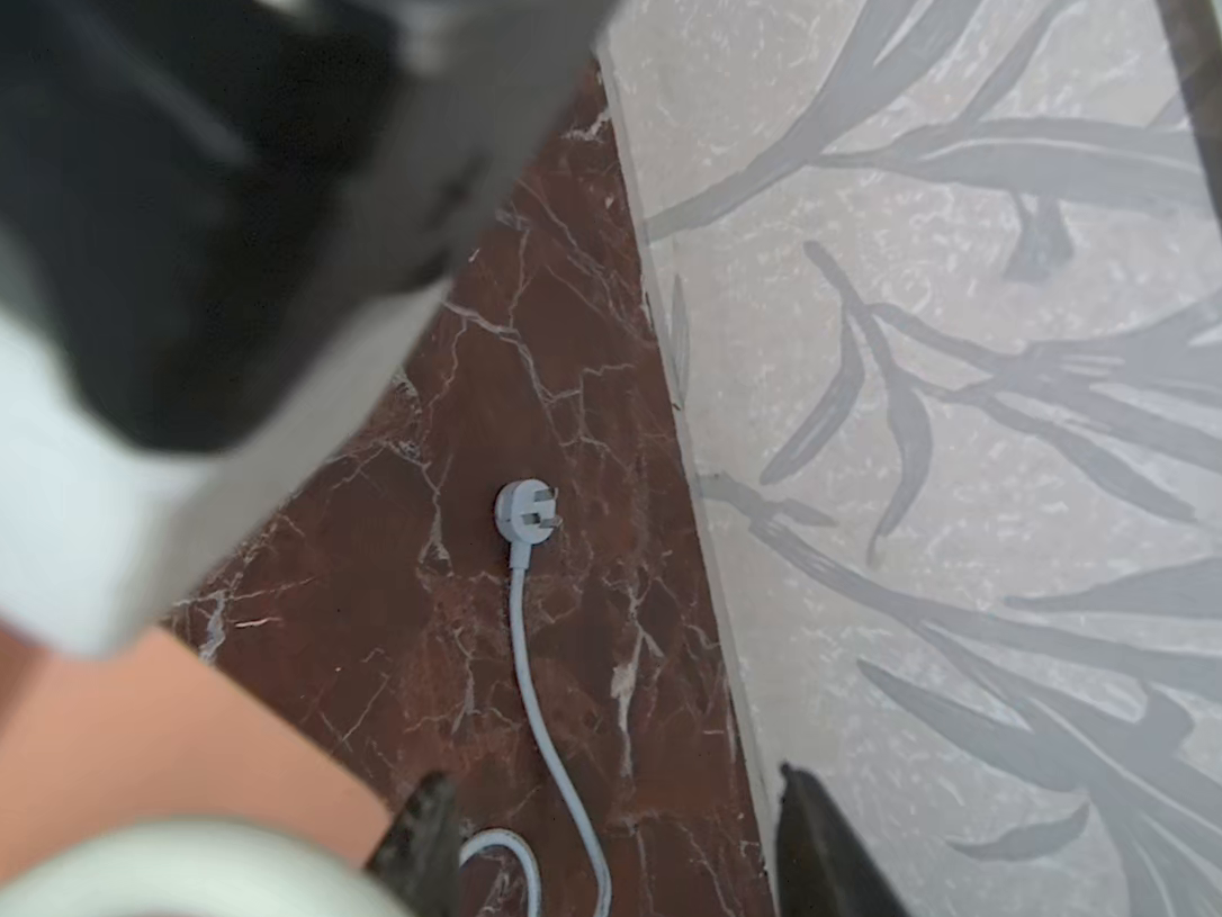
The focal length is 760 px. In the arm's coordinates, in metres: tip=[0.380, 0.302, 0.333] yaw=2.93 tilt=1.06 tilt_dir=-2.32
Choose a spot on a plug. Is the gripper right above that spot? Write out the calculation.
Plug: at (530, 521)
Spot straight below the gripper: (97, 726)
Gap right in the image: about 0.196 m
Gap up in the image: about 0.105 m
Image right, in the arm's axes = (cos(yaw), sin(yaw)) = (cos(2.93), sin(2.93)) = (-0.978, 0.210)
Image up, in the arm's axes = (-sin(yaw), cos(yaw)) = (-0.210, -0.978)
Move = gap right * image right + gap up * image up = 0.196 * (-0.978, 0.210) + 0.105 * (-0.210, -0.978) = (-0.214, -0.062) m
New position = tip + move = (0.380, 0.302) + (-0.214, -0.062) = (0.166, 0.240) m
Distance to move = sqrt((-0.214)^2 + (-0.062)^2) = 0.223 m
Lined up (within 0.02 m)? 0.223 >= 0.02, so no
